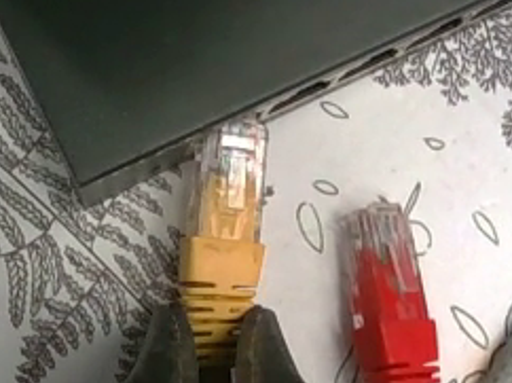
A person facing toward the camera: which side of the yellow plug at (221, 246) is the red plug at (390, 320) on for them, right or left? Left
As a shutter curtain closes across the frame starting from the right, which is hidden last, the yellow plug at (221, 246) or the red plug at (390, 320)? The yellow plug
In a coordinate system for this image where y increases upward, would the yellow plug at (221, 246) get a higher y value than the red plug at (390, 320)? Yes
